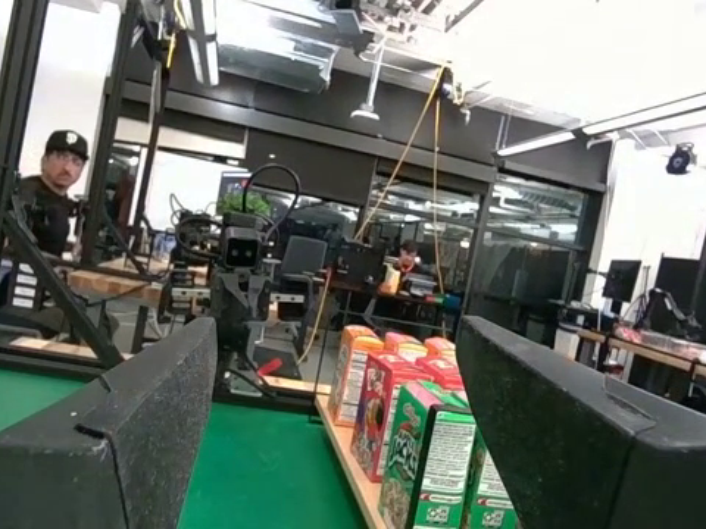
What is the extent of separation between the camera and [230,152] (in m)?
4.130

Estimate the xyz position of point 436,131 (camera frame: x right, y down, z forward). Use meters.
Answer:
(0.772, -1.263, 4.625)

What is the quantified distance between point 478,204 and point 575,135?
1.129 metres

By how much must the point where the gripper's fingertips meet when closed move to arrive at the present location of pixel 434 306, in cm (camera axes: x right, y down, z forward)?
(74.6, 37.1, 446.1)

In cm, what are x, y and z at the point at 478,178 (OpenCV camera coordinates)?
(119.2, -82.9, 473.9)

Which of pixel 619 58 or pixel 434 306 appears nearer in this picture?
pixel 619 58

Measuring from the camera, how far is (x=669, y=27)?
10.779 feet

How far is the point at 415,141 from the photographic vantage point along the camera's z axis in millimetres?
4595

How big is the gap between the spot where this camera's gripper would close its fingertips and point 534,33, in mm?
4013

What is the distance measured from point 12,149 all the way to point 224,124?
146.39 inches

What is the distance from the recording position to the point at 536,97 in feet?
14.583

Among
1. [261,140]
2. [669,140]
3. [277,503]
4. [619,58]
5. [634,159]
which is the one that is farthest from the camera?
[634,159]

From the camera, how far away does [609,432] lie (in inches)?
2.60

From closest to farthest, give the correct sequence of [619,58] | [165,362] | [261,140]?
[165,362] → [619,58] → [261,140]

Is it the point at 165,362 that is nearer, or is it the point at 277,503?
the point at 165,362

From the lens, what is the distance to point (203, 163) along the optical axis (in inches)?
153.76

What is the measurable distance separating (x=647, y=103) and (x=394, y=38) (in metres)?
2.188

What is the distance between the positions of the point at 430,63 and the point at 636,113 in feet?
5.693

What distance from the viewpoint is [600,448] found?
0.068 meters

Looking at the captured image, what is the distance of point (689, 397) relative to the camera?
3.068 m

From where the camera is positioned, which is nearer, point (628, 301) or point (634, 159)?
point (628, 301)

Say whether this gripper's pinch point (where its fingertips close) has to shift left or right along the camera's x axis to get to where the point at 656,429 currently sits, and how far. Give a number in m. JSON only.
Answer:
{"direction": "right", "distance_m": 0.039}

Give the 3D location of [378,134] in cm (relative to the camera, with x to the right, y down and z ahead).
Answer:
(22.7, -121.6, 450.7)

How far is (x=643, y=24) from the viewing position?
3.294m

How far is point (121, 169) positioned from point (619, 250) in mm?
4348

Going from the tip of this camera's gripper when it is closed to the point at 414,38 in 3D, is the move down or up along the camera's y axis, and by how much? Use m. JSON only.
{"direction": "up", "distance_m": 1.775}

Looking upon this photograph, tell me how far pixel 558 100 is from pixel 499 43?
1.029 metres
